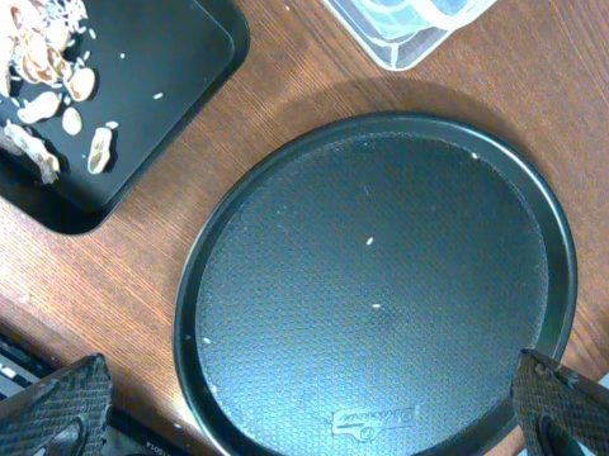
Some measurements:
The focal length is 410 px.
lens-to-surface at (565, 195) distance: 0.377 metres
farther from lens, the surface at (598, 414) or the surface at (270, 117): the surface at (270, 117)
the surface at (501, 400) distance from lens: 0.415 metres
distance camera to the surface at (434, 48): 0.326 metres
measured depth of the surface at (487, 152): 0.341 metres
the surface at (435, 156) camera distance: 0.342 metres
